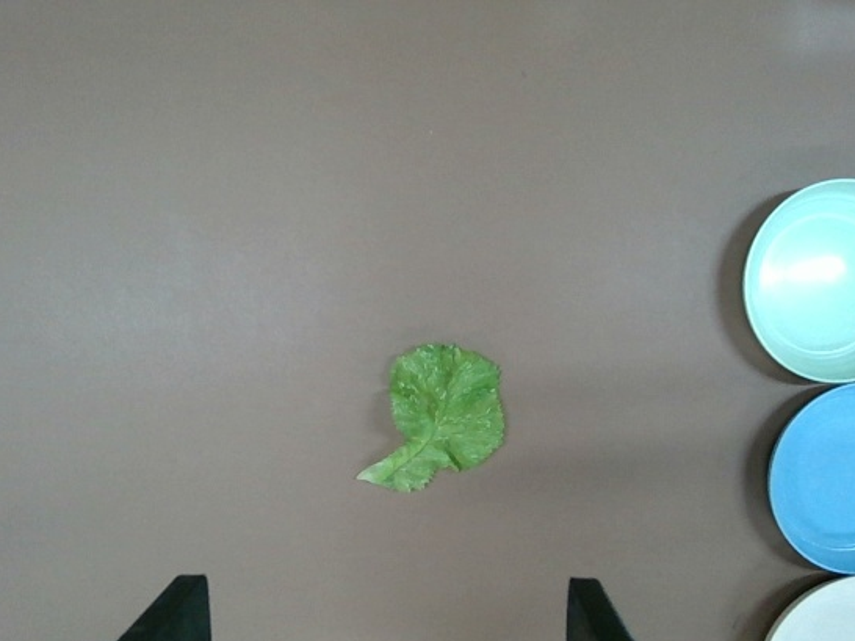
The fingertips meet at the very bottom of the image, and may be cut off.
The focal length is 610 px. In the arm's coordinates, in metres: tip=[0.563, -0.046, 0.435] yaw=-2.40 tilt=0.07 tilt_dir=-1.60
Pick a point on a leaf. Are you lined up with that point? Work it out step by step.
Leaf: at (443, 384)
Spot straight below the gripper: (394, 430)
Offset right in the picture ~ 0.048 m
Offset up in the picture ~ 0.045 m
Picture right, in the arm's axes = (cos(yaw), sin(yaw)) = (cos(-2.40), sin(-2.40)) = (-0.737, -0.675)
Picture up, in the arm's axes = (-sin(yaw), cos(yaw)) = (0.675, -0.737)
Move = offset right * picture right + offset up * picture up = 0.048 * (-0.737, -0.675) + 0.045 * (0.675, -0.737) = (-0.005, -0.066) m
Target = tip + move = (0.563, -0.046) + (-0.005, -0.066) = (0.558, -0.112) m
Length of the move = sqrt((-0.005)**2 + (-0.066)**2) = 0.066 m
Lined up (within 0.02 m)? 0.066 >= 0.02, so no
